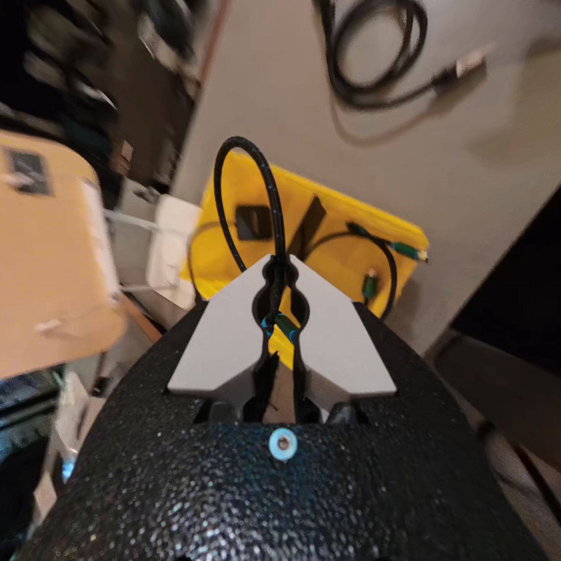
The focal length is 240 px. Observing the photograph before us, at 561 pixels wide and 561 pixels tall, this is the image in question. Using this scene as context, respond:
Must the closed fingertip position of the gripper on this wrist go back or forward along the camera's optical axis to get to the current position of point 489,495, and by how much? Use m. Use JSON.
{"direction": "back", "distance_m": 0.106}

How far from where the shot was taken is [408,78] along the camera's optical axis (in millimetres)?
309

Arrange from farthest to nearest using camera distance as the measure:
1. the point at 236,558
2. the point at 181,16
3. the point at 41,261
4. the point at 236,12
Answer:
1. the point at 181,16
2. the point at 236,12
3. the point at 41,261
4. the point at 236,558

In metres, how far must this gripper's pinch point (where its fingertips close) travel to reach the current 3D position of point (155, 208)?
0.541

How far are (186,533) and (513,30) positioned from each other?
0.474 metres

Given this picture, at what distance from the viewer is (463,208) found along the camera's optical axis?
0.291 m

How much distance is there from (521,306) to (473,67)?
0.331 metres

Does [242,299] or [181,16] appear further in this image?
[181,16]

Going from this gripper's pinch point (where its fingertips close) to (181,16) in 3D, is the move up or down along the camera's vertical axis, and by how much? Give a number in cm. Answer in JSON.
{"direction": "up", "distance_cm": 50.4}

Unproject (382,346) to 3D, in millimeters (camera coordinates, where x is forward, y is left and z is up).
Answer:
(77, -33, -21)

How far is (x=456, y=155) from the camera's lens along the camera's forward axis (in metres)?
0.291

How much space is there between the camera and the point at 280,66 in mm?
392

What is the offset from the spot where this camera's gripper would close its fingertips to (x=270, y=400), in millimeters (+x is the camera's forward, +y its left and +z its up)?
(287, 20, -239)

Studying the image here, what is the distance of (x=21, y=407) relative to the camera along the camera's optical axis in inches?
82.17

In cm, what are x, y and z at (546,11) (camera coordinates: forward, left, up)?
(24.8, -28.0, 28.3)

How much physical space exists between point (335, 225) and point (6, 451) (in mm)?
4026

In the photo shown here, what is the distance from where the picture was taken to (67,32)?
1.747 m

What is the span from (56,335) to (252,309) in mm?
392

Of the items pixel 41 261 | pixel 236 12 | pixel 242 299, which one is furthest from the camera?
pixel 236 12

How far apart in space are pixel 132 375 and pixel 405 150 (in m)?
0.383

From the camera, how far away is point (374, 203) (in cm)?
33.8

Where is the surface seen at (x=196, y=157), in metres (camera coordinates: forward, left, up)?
(0.494, 0.176, 0.259)

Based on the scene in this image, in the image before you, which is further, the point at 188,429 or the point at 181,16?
the point at 181,16

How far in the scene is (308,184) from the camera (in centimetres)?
27.6

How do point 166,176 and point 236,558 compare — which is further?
point 166,176

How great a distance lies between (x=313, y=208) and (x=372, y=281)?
0.130 meters

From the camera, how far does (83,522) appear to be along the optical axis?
40 millimetres
